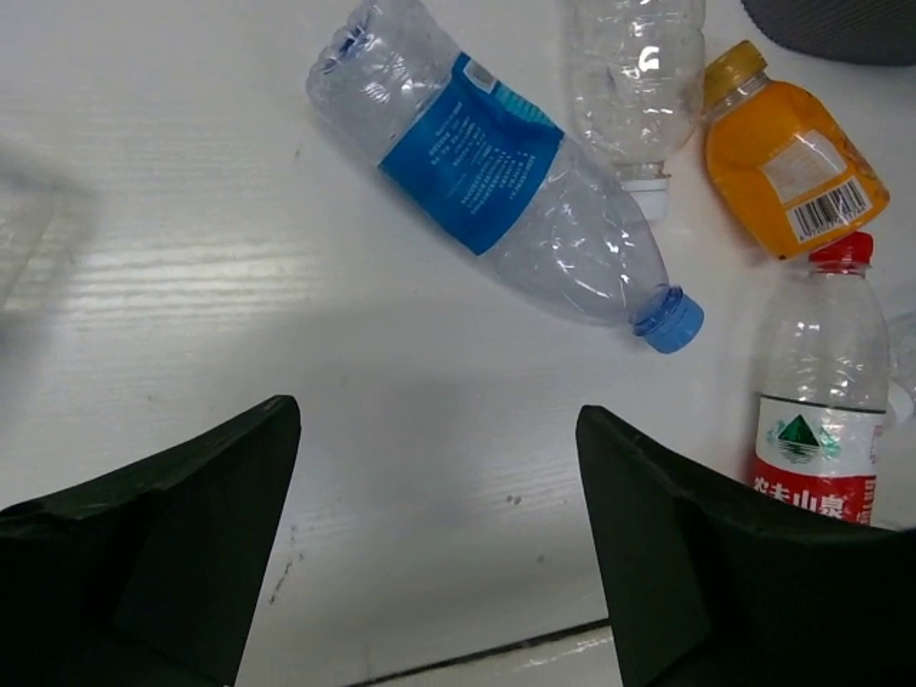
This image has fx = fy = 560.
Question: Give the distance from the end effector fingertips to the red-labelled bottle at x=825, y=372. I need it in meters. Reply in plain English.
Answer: The distance from the fingertips to the red-labelled bottle at x=825, y=372 is 0.267 m.

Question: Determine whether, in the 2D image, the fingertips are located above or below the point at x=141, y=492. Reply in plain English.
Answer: In the 2D image, the fingertips are above the point at x=141, y=492.

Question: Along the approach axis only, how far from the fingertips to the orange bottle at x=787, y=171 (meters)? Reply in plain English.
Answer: The gripper's remaining advance to be level with the orange bottle at x=787, y=171 is 0.177 m.

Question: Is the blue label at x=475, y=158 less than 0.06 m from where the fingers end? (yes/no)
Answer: no

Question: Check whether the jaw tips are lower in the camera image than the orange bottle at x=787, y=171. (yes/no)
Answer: Yes.

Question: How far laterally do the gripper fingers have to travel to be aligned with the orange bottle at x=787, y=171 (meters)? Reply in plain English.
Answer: Measured left/right from the fingertips, the orange bottle at x=787, y=171 sits 0.178 m to the right.

